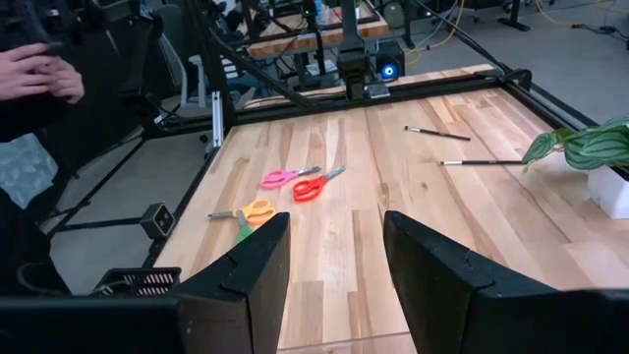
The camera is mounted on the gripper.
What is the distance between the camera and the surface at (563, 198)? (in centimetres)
46.6
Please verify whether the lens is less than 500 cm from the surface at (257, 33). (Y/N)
Y
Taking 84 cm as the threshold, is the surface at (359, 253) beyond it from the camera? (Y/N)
N
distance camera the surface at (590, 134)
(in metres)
0.416
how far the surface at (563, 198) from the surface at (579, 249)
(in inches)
4.0
